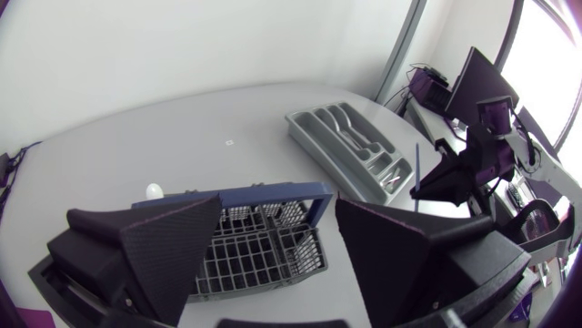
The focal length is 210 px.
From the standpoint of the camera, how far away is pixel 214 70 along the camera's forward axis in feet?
2.126

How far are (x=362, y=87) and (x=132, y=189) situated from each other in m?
1.309

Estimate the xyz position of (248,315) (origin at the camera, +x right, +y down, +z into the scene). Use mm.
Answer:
(-55, 272, 252)

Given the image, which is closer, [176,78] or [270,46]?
[176,78]

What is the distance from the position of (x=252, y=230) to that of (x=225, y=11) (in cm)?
60.7

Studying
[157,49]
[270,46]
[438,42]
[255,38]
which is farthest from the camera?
[438,42]

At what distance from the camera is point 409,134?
79.0 centimetres

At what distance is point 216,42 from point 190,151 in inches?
14.45

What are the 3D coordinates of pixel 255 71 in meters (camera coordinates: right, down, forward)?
(-0.105, -0.295, 0.748)

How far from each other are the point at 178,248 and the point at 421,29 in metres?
1.859

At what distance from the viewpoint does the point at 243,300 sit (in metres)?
0.271

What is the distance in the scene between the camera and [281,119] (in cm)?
64.4

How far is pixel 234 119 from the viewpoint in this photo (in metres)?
0.597

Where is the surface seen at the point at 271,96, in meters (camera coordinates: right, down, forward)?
(-0.041, -0.193, 0.743)

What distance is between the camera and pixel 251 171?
47.4 cm

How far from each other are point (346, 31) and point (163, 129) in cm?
87.6

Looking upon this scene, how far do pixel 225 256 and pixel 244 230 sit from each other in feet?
0.140

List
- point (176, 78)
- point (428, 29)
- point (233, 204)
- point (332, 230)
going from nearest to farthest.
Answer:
1. point (233, 204)
2. point (332, 230)
3. point (176, 78)
4. point (428, 29)

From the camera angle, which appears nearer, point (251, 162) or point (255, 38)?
point (251, 162)

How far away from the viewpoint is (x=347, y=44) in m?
0.898

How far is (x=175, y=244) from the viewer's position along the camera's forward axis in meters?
0.060

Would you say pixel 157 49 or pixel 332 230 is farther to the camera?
pixel 157 49

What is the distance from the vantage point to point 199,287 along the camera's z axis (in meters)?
0.188
